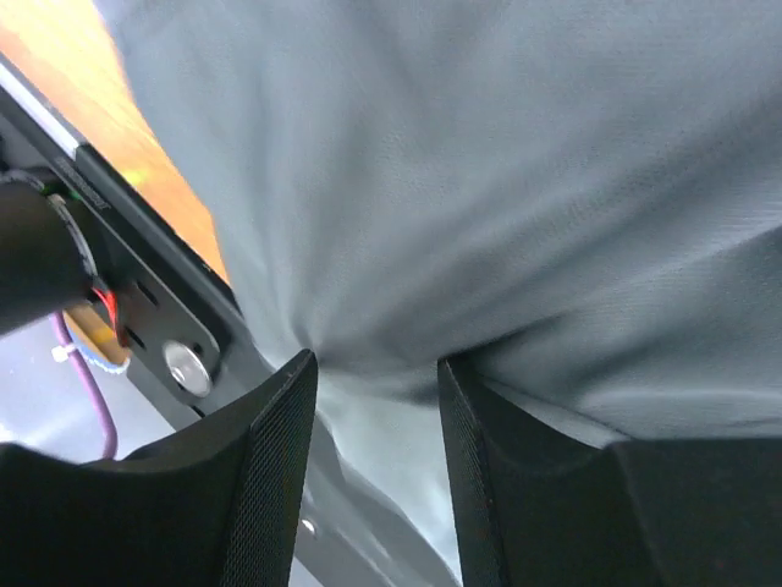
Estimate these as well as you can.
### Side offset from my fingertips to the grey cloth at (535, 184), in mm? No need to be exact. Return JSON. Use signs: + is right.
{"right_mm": 36}

